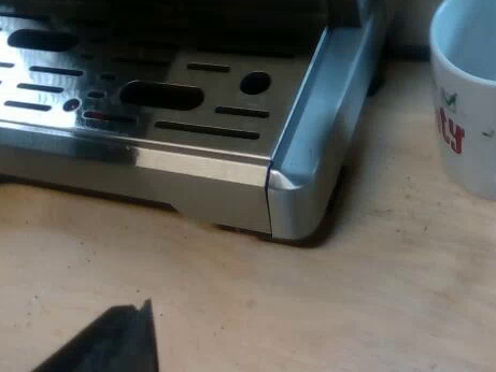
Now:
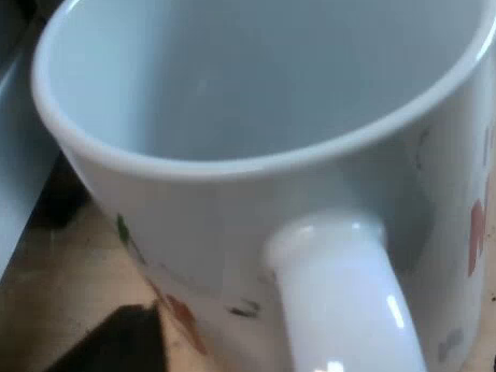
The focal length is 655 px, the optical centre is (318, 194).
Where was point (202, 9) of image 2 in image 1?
[479, 12]
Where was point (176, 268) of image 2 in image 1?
[467, 115]
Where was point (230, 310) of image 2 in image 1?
[483, 133]
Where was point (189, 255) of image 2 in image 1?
[475, 111]
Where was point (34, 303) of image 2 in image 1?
[361, 130]
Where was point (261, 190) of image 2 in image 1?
out of view
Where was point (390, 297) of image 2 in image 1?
out of view
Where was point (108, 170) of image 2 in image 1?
[460, 80]
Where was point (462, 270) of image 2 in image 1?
out of view
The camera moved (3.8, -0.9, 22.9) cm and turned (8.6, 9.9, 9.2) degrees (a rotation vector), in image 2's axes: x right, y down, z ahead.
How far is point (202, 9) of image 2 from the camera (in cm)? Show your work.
Match in image 1: (479, 12)
Lens distortion: small
Corrected for the turn = (479, 12) rotated by (-8.6, -9.9, -9.2) degrees = (338, 104)
Disparity in x = 338 - 202 = 136 px
Pixels from centre = 338 - 318 = 20 px
Depth = (focal length * move right - pixels from centre * move ahead) / disparity = (655 * 3.8 - 20 * 22.9) / 136 = (2489 - 458) / 136 = 2031 / 136 = 14.9 cm
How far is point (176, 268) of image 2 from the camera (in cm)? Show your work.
Match in image 1: (467, 115)
Lens distortion: small
Corrected for the turn = (467, 115) rotated by (-8.6, -9.9, -9.2) degrees = (345, 201)
Disparity in x = 345 - 176 = 169 px
Pixels from centre = 345 - 318 = 27 px
Depth = (focal length * move right - pixels from centre * move ahead) / disparity = (655 * 3.8 - 27 * 22.9) / 169 = (2489 - 618.3) / 169 = 1870.7 / 169 = 11.1 cm
